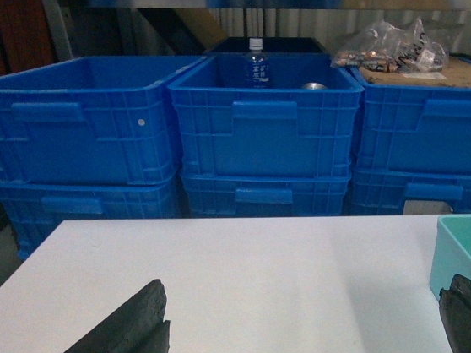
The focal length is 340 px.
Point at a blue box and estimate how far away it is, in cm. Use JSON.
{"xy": [285, 130], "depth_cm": 57.1}
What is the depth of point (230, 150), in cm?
59.2
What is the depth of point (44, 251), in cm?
51.1
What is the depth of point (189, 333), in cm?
38.6
